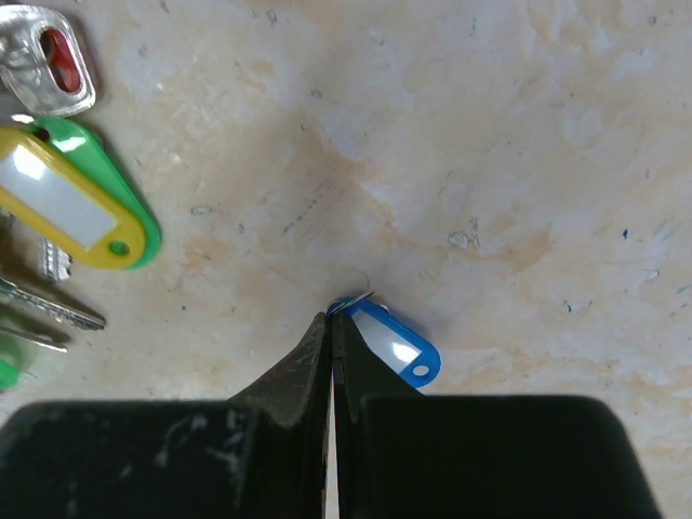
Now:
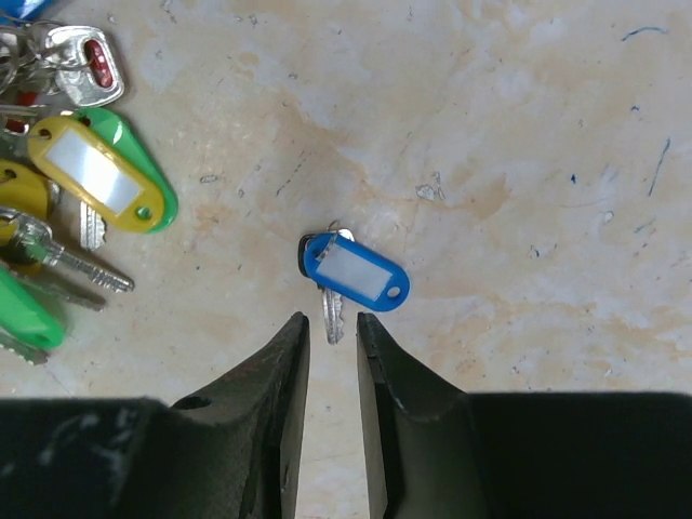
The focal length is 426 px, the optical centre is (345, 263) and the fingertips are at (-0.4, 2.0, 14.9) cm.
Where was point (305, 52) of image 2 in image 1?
[335, 64]
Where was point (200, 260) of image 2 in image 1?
[187, 299]
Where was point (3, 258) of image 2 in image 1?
out of view
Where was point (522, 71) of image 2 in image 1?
[594, 110]
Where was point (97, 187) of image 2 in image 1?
[59, 216]
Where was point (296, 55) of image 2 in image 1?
[323, 67]
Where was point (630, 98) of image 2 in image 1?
out of view
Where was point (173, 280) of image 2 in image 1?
[153, 320]
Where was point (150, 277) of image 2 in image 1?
[126, 315]
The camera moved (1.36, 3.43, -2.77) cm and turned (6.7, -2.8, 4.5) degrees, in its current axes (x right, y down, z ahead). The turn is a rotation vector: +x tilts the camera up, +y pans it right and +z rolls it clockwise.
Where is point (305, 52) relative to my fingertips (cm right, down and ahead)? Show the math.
Same point in image 1: (335, 64)
Lens distortion: small
Without the rotation = (335, 64) rotated by (-6.7, 2.8, -4.5) degrees = (343, 122)
Parallax in y = 122 − 52 = 70 px
Pixels from centre = 122 − 263 = -141 px
Depth = (focal length × move down − pixels from centre × move ahead) / parallax = (426 × 3.43 − (-141) × (-2.77)) / 70 = (1461.18 − 390.57) / 70 = 1070.61 / 70 = 15.3 cm
Right of the camera = (x − centre x) × depth / focal length = (305 − 345) × 15.3 / 426 = -1.4 cm
Down from the camera = (y − centre y) × depth / focal length = (52 − 263) × 15.3 / 426 = -7.6 cm
Offset = (right, down, depth) − fingertips = (-1.4, -7.6, 15.3) − (-0.4, 2.0, 14.9) = (-1.0, -9.6, 0.4) cm
Would closing now pinch that exact spot? no
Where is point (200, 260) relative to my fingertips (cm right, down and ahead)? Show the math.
Same point in image 1: (187, 299)
Lens distortion: small
Without the rotation = (187, 299) rotated by (-6.7, 2.8, -4.5) degrees = (213, 360)
Parallax in y = 360 − 260 = 100 px
Pixels from centre = 360 − 263 = 97 px
Depth = (focal length × move down − pixels from centre × move ahead) / parallax = (426 × 3.43 − 97 × (-2.77)) / 100 = (1461.18 − (-268.69)) / 100 = 1729.87 / 100 = 17.3 cm
Right of the camera = (x − centre x) × depth / focal length = (200 − 345) × 17.3 / 426 = -5.9 cm
Down from the camera = (y − centre y) × depth / focal length = (260 − 263) × 17.3 / 426 = -0.1 cm
Offset = (right, down, depth) − fingertips = (-5.9, -0.1, 17.3) − (-0.4, 2.0, 14.9) = (-5.5, -2.1, 2.4) cm
Would closing now pinch that exact spot? no
